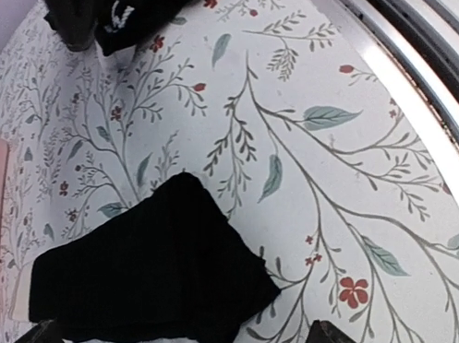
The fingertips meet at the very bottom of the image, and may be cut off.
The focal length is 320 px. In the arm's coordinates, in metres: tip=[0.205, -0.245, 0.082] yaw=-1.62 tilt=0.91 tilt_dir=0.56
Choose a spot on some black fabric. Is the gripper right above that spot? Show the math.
Black fabric: pixel (166, 270)
Where the gripper would land: (274, 309)
Offset right in the picture ≈ -0.062 m
Offset up in the picture ≈ 0.023 m
Picture right, in the arm's axes = (cos(yaw), sin(yaw)) = (cos(-1.62), sin(-1.62)) = (-0.049, -0.999)
Picture up, in the arm's axes = (-sin(yaw), cos(yaw)) = (0.999, -0.049)
Move = offset right × picture right + offset up × picture up = -0.062 × (-0.049, -0.999) + 0.023 × (0.999, -0.049) = (0.026, 0.061) m
Target = tip + move = (0.205, -0.245) + (0.026, 0.061) = (0.231, -0.184) m
Length of the move = √(0.026² + 0.061²) = 0.066 m
Lined up (within 0.02 m)? 0.066 ≥ 0.02, so no
